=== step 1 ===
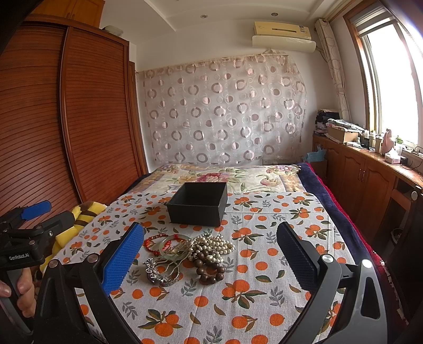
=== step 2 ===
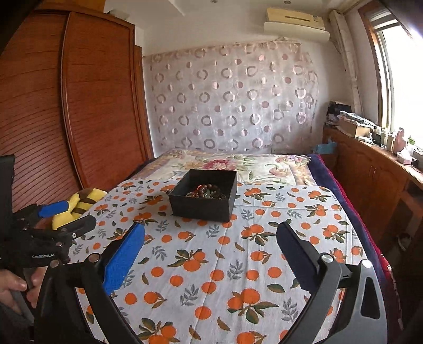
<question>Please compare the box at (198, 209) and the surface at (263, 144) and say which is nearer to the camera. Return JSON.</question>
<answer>{"estimate": "box at (198, 209)"}</answer>
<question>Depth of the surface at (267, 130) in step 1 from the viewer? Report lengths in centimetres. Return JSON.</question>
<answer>{"estimate_cm": 199}</answer>
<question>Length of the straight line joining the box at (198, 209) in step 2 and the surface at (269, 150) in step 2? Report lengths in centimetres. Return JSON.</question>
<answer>{"estimate_cm": 198}</answer>
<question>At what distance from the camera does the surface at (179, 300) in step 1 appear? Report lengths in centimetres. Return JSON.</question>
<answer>{"estimate_cm": 19}</answer>
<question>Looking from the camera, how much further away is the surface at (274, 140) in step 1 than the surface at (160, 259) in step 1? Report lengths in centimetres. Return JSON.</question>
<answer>{"estimate_cm": 174}</answer>
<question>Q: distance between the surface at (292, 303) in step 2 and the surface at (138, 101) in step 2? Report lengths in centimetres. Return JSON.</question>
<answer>{"estimate_cm": 155}</answer>
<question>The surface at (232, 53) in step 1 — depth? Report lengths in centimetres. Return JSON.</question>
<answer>{"estimate_cm": 168}</answer>
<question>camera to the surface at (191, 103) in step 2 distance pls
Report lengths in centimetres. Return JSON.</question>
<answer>{"estimate_cm": 200}</answer>
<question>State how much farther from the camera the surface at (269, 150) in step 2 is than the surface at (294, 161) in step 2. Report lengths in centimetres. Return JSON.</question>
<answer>{"estimate_cm": 85}</answer>
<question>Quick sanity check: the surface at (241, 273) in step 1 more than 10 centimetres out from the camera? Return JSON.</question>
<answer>{"estimate": true}</answer>
